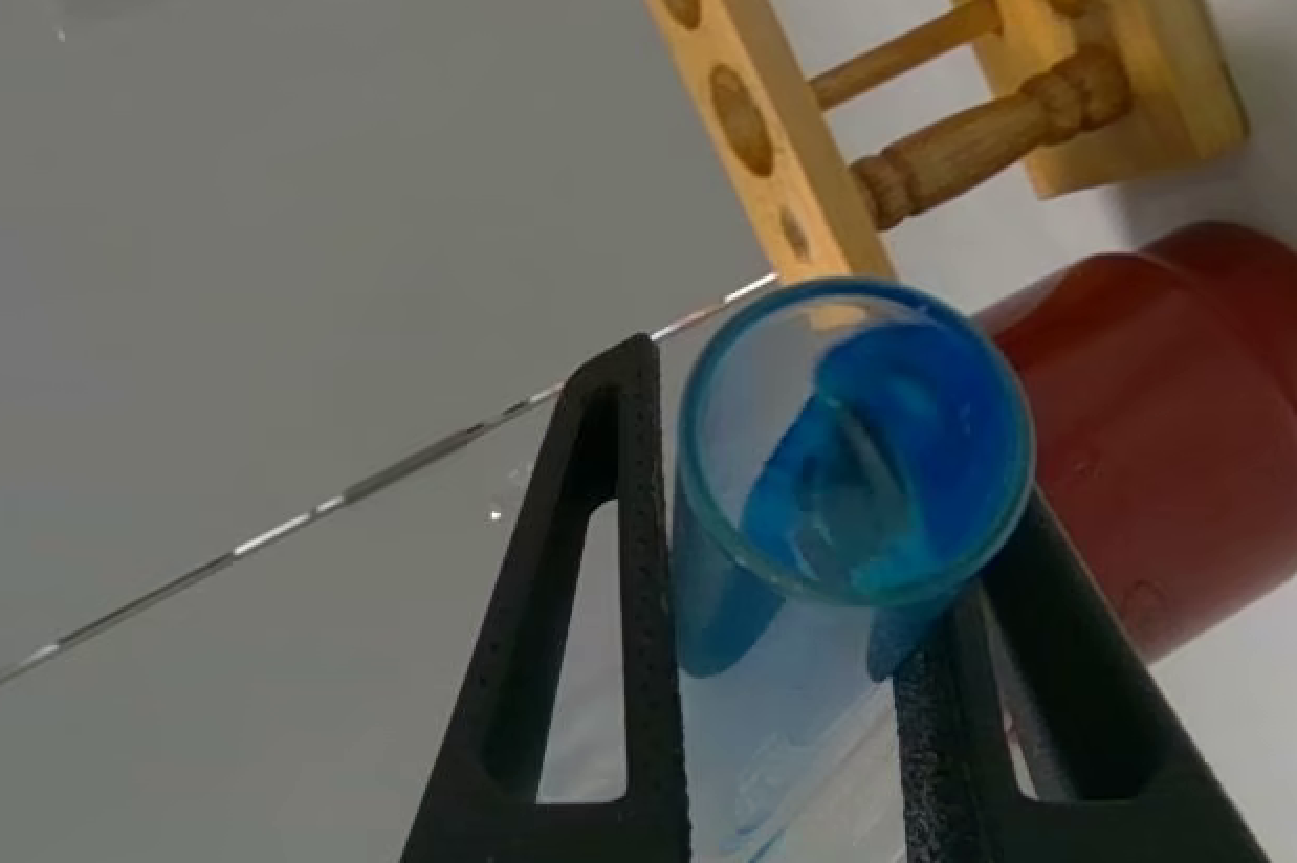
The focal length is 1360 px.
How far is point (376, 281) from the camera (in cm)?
44.3
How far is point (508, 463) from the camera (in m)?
0.457
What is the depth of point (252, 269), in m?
0.434
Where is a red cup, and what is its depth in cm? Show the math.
Pixel: (1184, 346)
Edge pixels: (1109, 253), (1296, 569)
Apparent size = sqrt((1296 - 1109)^2 + (569 - 253)^2) = 367 px
Real size ≈ 7.2 cm
Depth = focal length * real size / apparent size = 1360 * 7.2 / 367 = 26.7 cm
